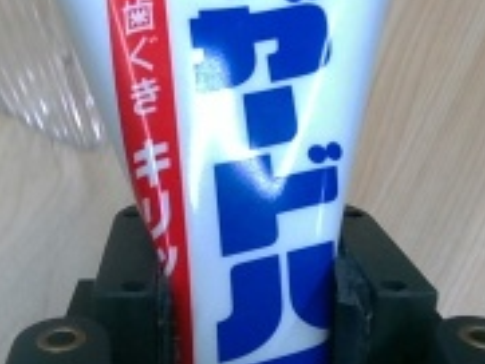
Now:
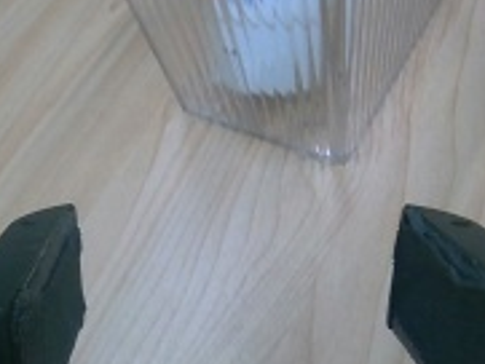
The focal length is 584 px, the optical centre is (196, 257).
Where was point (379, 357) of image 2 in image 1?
hidden
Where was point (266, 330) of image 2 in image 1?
out of view
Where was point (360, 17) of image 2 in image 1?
out of view
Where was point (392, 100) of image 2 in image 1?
hidden
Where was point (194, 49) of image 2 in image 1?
out of view
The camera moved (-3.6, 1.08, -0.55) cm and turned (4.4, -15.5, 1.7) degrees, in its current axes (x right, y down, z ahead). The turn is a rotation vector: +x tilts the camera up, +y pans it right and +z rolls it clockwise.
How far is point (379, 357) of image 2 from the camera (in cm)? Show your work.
Match in image 1: hidden, so can't triangulate
Depth: about 19.0 cm
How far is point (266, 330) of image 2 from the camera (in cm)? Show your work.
Match in image 1: out of view, so can't triangulate
Depth: about 20.4 cm
